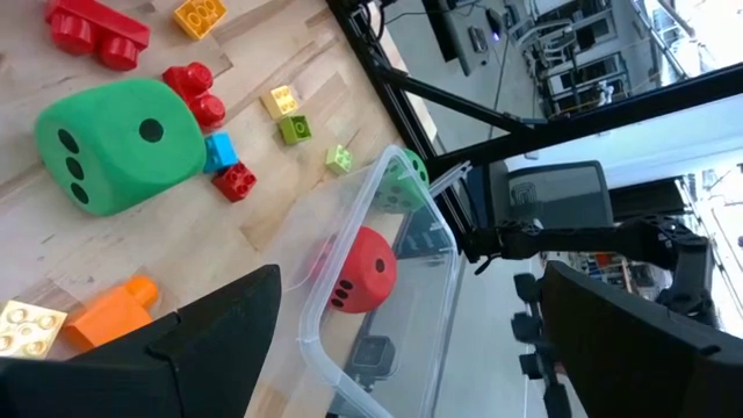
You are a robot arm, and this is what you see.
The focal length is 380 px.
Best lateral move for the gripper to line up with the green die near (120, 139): left.
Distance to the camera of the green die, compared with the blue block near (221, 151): closer.
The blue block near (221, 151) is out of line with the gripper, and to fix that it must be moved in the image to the right.
